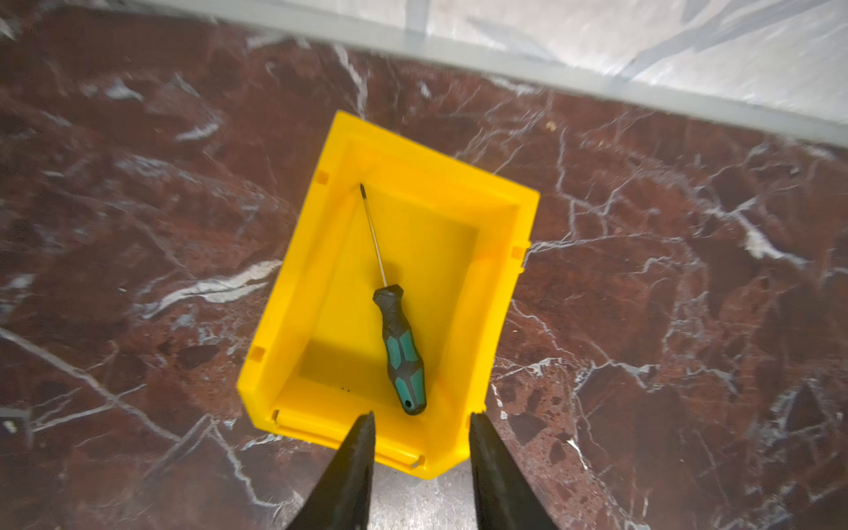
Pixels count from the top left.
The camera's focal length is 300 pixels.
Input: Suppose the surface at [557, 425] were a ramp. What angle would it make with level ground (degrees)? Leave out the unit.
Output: 0
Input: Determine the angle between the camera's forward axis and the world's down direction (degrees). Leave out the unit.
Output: 8
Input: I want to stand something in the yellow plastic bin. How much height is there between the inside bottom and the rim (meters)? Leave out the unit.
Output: 0.075
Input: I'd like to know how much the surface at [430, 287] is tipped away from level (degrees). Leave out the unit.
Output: 0
